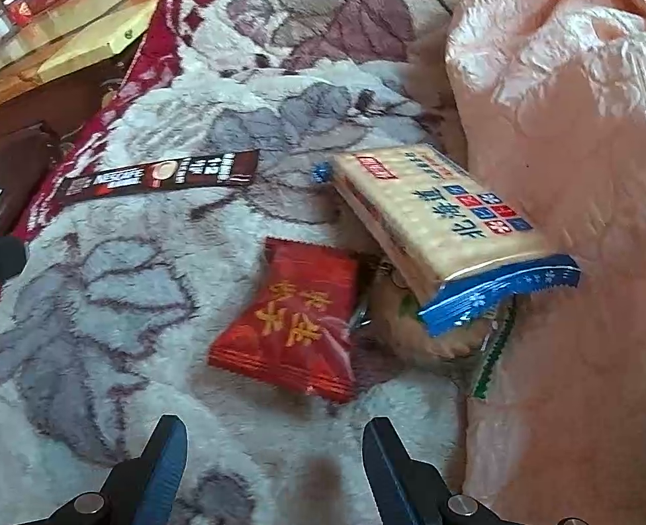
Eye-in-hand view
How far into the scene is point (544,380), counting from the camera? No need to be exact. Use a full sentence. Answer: The z-distance from the camera to point (544,380) is 0.13 metres.
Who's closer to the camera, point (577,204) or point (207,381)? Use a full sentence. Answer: Between point (577,204) and point (207,381), the one that comes first in depth is point (577,204).
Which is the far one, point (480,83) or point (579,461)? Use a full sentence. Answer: Comparing point (579,461) and point (480,83), the more distant object is point (480,83).
